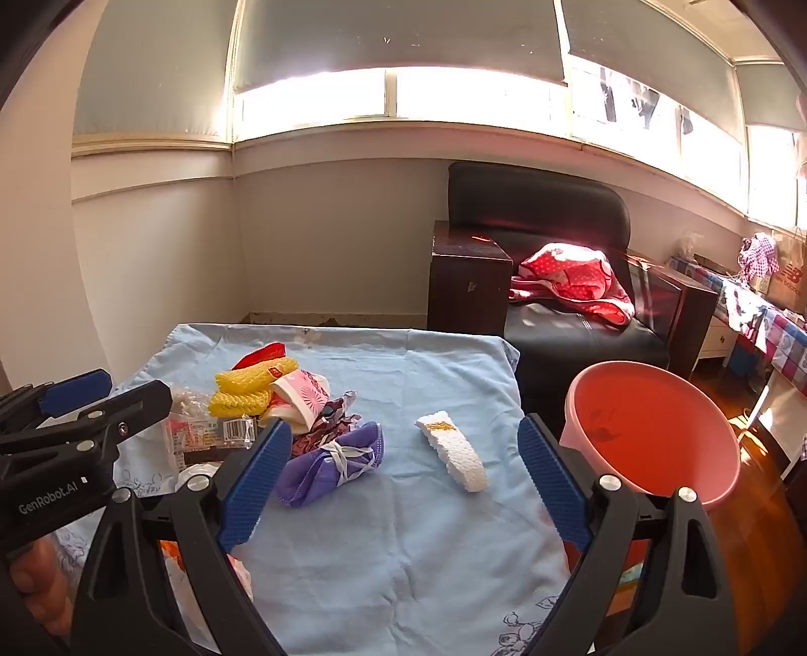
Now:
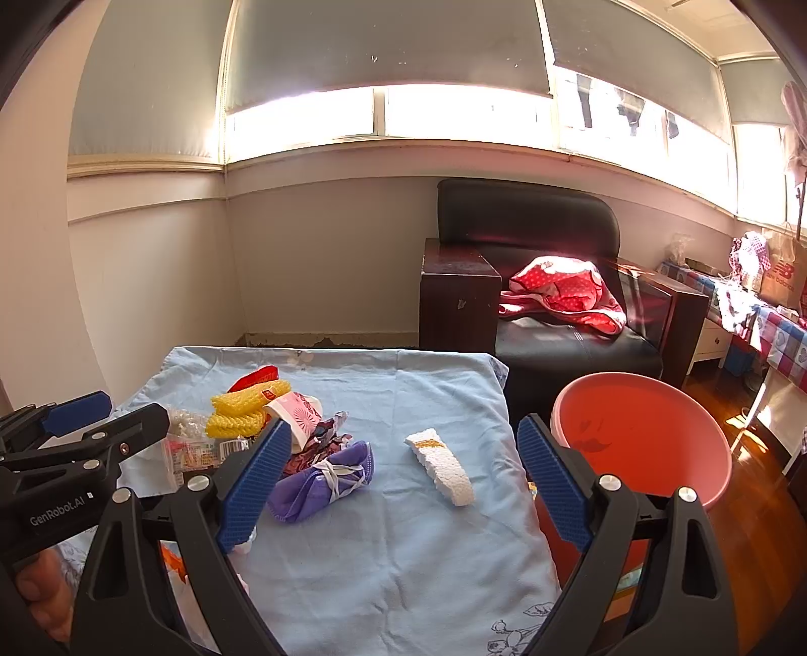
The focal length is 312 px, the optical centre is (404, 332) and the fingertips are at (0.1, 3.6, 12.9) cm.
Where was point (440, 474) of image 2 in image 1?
[452, 459]
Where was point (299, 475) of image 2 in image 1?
[306, 457]
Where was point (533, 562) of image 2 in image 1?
[547, 552]
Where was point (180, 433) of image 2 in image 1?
[182, 411]
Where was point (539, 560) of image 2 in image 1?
[553, 551]
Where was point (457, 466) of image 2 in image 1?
[470, 450]
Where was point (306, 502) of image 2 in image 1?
[313, 485]
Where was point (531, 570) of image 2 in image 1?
[545, 560]
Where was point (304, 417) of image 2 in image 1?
[312, 396]
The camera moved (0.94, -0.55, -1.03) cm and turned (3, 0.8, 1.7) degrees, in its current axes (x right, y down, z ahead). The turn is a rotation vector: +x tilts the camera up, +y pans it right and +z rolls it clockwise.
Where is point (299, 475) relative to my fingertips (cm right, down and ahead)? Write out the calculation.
In image 1: (306, 457)
Lens distortion: too large to triangulate
Depth by eye: about 22.4 cm
Right of the camera: about -8.5 cm
Down from the camera: about 11.6 cm
Offset = (right, down, depth) - fingertips = (-8.5, 11.6, 22.4) - (0.1, 3.6, 12.9) = (-8.6, 8.0, 9.5) cm
Would the fingertips close on that exact spot? no
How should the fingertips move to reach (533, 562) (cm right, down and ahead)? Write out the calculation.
In image 1: (547, 552)
Lens distortion: too large to triangulate
Depth by eye: about 16.1 cm
Right of the camera: about 9.1 cm
Down from the camera: about 16.2 cm
Offset = (right, down, depth) - fingertips = (9.1, 16.2, 16.1) - (0.1, 3.6, 12.9) = (9.0, 12.6, 3.2) cm
Would the fingertips close on that exact spot? no
